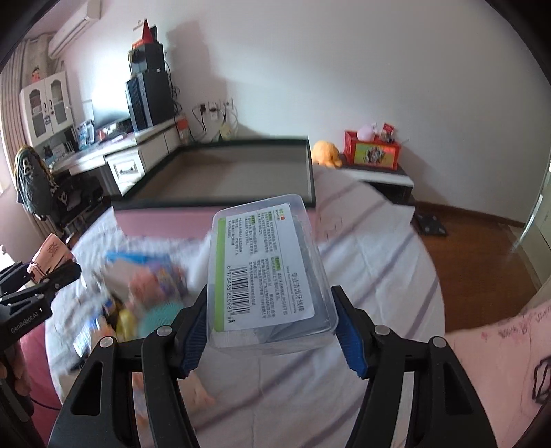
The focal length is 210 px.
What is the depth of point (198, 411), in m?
0.112
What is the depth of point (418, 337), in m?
0.140
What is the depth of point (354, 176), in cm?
103.7
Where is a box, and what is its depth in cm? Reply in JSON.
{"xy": [270, 302], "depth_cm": 9.1}
